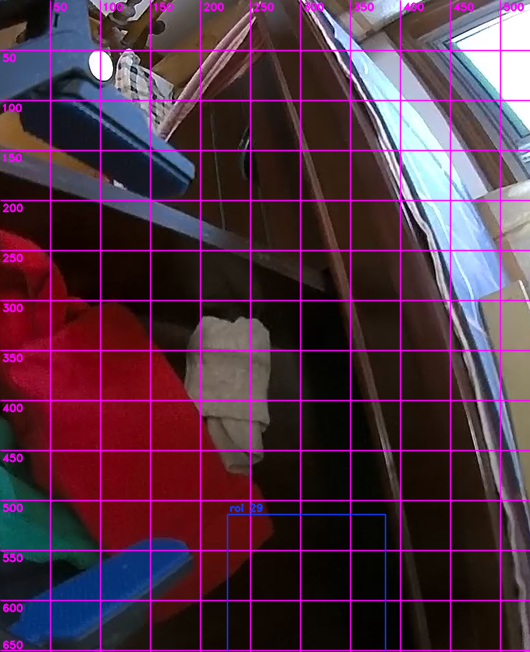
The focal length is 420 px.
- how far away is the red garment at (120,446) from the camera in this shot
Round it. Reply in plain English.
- Roughly 0.15 m from the viewpoint.
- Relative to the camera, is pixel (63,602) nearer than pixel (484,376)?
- Yes
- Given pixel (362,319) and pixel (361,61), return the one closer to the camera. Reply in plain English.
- Looks like pixel (362,319).
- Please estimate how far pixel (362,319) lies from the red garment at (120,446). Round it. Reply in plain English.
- Straight line: 0.13 m.
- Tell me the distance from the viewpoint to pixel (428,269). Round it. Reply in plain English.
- It's 0.18 m away.
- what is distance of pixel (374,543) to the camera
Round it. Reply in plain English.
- Approximately 0.31 m.
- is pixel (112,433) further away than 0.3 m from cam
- No
